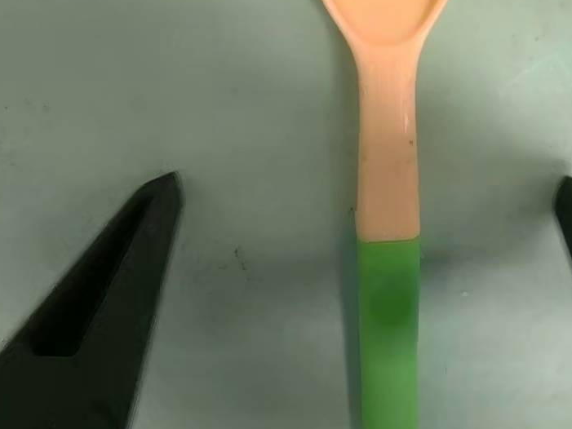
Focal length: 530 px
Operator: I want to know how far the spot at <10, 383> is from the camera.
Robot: It's about 7.0cm away.
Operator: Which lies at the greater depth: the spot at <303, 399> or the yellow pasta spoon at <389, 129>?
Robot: The spot at <303, 399>, it's more distant.
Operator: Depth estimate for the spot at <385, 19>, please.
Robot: It's 9.4cm away.
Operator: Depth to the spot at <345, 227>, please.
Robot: Roughly 12.2cm from the viewpoint.
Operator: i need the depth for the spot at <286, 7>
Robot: Approximately 10.5cm.
